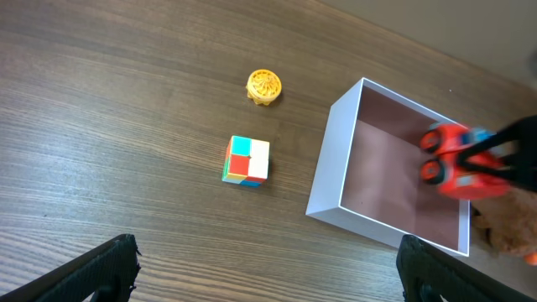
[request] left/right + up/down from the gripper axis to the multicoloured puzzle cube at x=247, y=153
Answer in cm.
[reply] Shift 2.7 cm left and 7.9 cm down.
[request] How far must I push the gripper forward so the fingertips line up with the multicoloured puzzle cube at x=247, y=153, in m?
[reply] Estimated 0.232 m.
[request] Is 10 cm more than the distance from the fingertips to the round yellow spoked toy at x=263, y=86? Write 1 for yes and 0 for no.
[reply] 0
